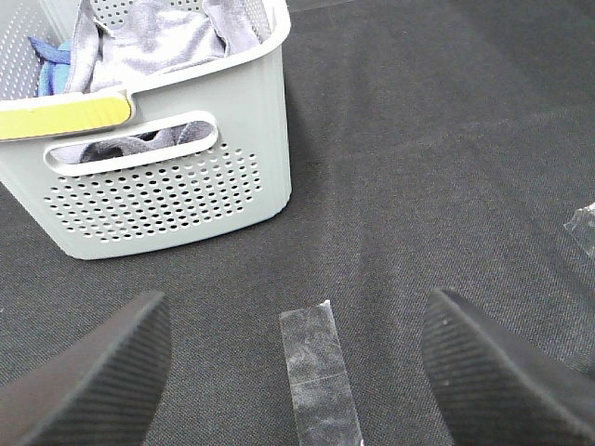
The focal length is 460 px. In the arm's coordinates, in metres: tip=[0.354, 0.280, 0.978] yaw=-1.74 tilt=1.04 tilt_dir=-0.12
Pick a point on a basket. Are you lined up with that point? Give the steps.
Basket: pixel (187, 199)
Where the gripper would land, going straight down: below the image
Offset right in the image: about -0.104 m
Offset up in the image: about 0.196 m
Image right, in the arm's axes = (cos(yaw), sin(yaw)) = (cos(-1.74), sin(-1.74)) = (-0.168, -0.986)
Image up, in the arm's axes = (-sin(yaw), cos(yaw)) = (0.986, -0.168)
Move = offset right * image right + offset up * image up = -0.104 * (-0.168, -0.986) + 0.196 * (0.986, -0.168) = (0.211, 0.070) m
Goal = tip + move = (0.354, 0.280) + (0.211, 0.070) = (0.565, 0.350) m
Distance to move = sqrt(0.211^2 + 0.070^2) = 0.222 m
Lined up (within 0.02 m)? 0.222 >= 0.02, so no
